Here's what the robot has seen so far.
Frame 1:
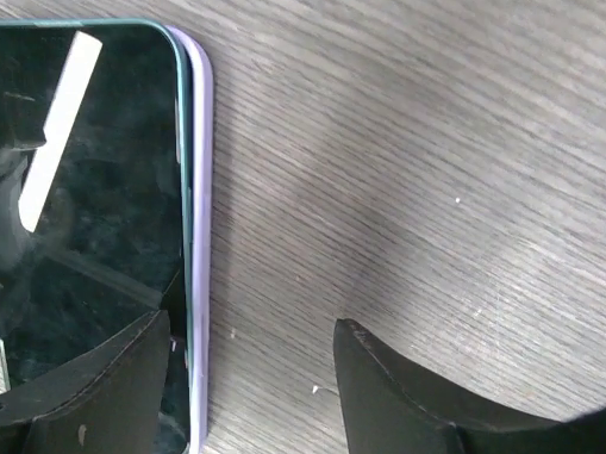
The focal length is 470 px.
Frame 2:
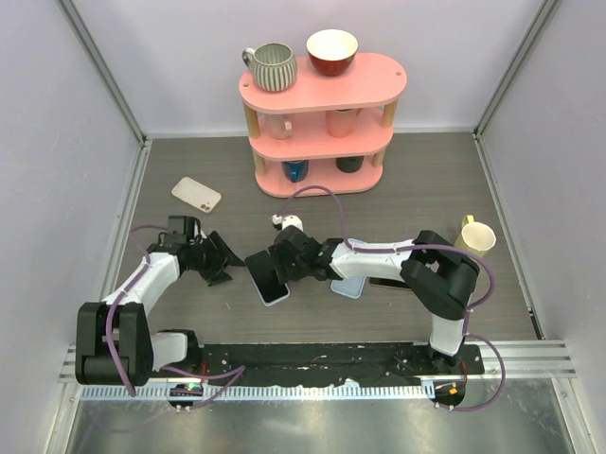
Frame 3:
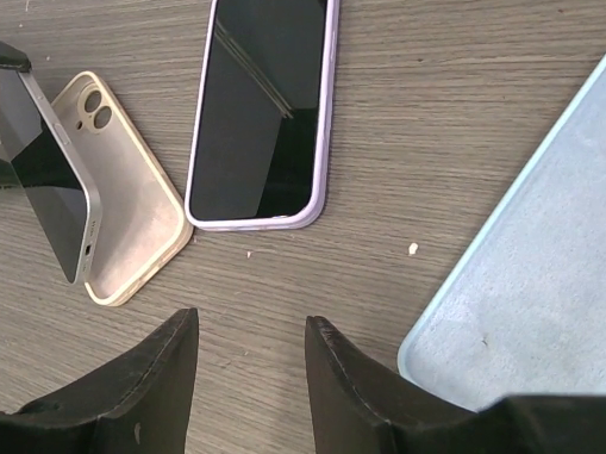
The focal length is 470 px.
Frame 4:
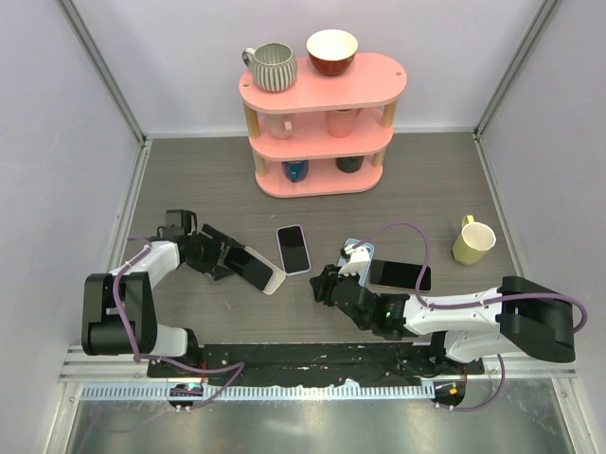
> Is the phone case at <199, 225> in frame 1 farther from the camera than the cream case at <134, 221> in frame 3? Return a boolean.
false
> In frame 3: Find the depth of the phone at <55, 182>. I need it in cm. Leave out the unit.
23.8
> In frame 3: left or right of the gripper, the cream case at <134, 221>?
left
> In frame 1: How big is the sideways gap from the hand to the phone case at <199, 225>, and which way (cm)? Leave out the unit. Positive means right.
-1.6
